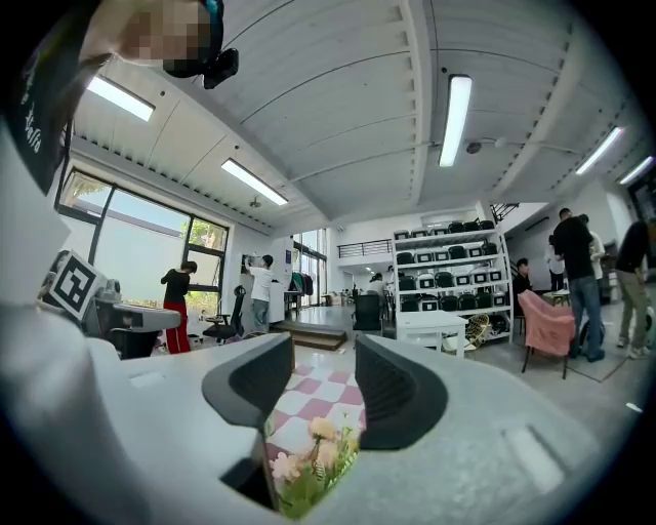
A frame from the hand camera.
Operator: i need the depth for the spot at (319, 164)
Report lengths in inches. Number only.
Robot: 83.9
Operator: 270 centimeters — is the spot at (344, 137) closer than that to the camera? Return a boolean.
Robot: True
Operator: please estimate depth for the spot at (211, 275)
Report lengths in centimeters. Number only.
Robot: 305.3
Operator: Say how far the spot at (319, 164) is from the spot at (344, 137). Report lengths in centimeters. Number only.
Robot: 58.9
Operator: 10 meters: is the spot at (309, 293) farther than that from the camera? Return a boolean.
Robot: False
